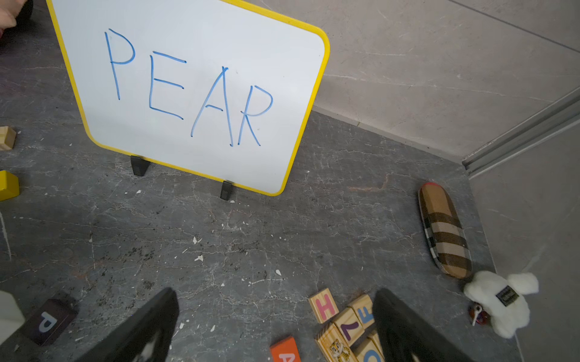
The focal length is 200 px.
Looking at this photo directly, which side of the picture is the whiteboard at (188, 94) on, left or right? left
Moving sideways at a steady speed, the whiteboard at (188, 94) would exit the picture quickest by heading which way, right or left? left
